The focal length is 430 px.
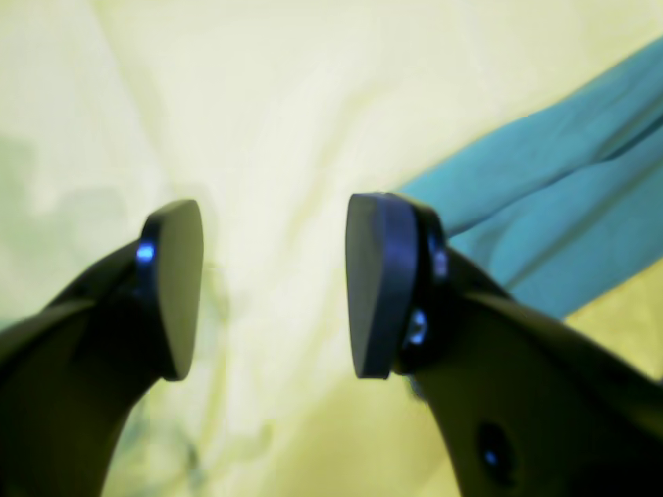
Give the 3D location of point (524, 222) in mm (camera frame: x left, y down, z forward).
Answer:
(-130, -17, 306)

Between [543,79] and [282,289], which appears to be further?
[543,79]

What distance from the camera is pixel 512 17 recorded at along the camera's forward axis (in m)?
0.320

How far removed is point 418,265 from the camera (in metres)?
0.086

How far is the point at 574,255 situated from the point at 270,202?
224mm

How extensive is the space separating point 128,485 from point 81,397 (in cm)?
16.3

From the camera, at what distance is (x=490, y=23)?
310mm

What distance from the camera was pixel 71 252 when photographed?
0.619ft

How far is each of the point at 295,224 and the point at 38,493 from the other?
7.41 inches

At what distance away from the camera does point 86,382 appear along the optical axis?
7.1cm

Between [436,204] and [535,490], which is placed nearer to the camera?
[535,490]

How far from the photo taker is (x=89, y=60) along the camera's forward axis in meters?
0.199

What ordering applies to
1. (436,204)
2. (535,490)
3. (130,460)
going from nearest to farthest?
(535,490) → (130,460) → (436,204)

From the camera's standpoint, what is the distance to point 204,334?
0.215 meters

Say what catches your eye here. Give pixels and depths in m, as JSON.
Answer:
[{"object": "shirt", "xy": [599, 179], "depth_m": 0.336}]

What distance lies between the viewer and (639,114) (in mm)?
358

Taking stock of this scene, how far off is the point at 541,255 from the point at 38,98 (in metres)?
0.316

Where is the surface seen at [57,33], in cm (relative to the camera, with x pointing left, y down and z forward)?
(13.3, -10.4, 19.4)
